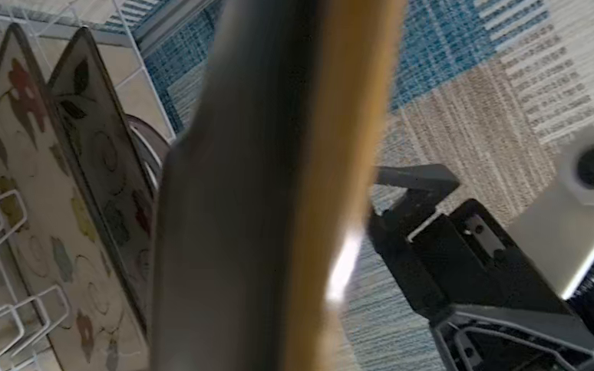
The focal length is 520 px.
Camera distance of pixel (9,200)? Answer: around 40.6 cm
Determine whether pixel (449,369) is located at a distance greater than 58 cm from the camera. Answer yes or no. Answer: no
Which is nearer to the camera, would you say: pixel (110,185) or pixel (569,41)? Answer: pixel (110,185)
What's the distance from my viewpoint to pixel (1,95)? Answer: around 33.6 cm
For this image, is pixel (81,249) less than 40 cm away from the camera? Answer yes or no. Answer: yes
